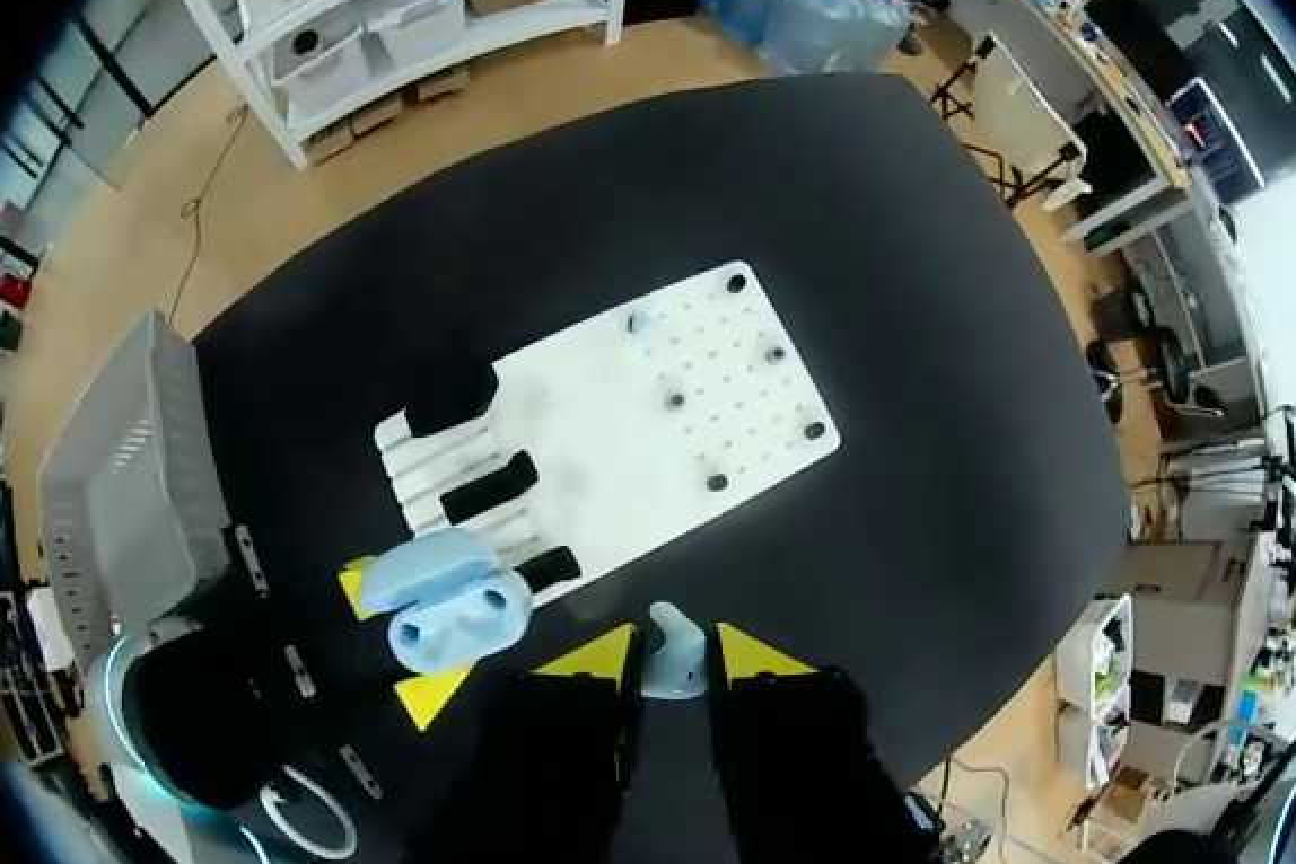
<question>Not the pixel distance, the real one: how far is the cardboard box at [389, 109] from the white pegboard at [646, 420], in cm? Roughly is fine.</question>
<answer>158 cm</answer>
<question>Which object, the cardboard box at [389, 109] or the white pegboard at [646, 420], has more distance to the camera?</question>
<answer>the cardboard box</answer>
